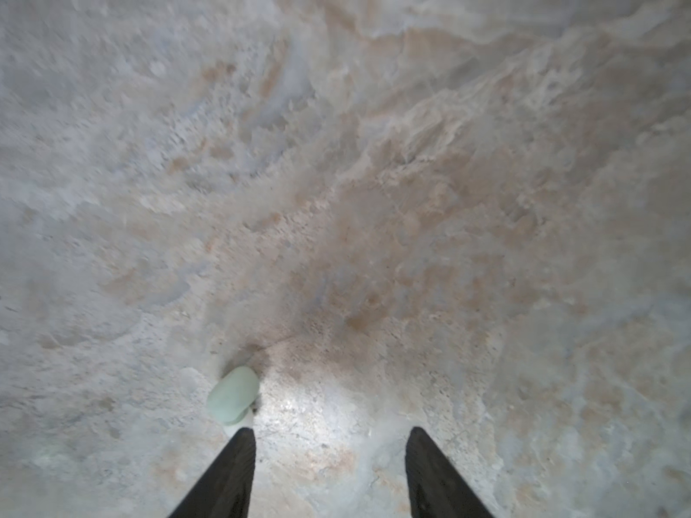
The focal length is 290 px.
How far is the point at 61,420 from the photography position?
0.12 meters

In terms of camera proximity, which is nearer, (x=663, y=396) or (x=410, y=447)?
(x=410, y=447)

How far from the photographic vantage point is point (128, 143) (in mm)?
108

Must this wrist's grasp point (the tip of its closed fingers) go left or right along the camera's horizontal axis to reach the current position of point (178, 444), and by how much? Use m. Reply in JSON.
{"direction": "left", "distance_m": 0.066}

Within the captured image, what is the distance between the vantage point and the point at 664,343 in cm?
11.7

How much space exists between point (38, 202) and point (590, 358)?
225 millimetres

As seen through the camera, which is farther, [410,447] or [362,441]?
[362,441]

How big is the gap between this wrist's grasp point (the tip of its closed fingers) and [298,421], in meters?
0.03

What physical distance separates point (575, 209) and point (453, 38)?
7.1 centimetres

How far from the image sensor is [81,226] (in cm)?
11.0

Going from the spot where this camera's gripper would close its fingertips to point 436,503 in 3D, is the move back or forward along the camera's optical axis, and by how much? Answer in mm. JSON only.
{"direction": "back", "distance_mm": 25}

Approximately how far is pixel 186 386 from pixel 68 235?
75mm

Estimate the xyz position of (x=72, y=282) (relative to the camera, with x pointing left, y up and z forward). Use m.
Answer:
(0.113, -0.009, 0.112)

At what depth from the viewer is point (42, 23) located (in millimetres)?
103

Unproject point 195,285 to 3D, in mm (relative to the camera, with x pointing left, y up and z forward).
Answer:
(61, -11, 113)

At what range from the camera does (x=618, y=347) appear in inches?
4.60

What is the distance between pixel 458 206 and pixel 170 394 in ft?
0.45

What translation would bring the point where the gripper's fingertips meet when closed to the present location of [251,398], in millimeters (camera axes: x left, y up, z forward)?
(30, 5, 20)

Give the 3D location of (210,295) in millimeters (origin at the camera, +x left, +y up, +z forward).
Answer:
(55, -14, 113)

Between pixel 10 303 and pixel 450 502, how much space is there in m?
0.18

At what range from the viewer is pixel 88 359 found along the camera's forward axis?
115 mm

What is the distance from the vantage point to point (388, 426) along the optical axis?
0.12 meters

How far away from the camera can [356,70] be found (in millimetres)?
107

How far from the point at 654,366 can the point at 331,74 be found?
0.521 ft
